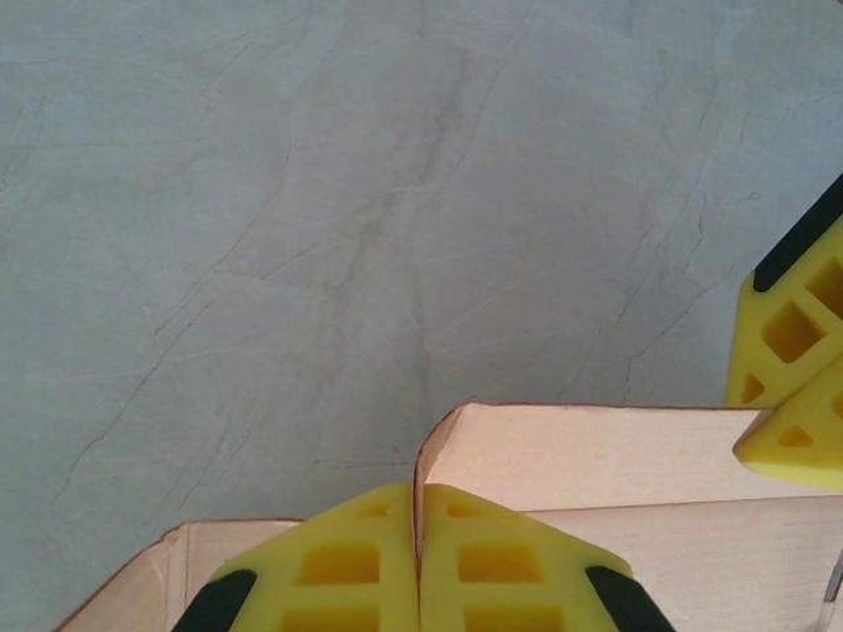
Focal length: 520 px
1. The paper box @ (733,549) — left of the gripper or not?
[A] Yes [B] No
B
2. The paper box: how far above or below the gripper axis, as the wrist camera sees it?
[A] 0.059 m down [B] 0.059 m up
A
3. What's the distance from my viewpoint to the paper box?
[A] 0.326 m [B] 0.473 m [C] 0.155 m [D] 0.225 m
C
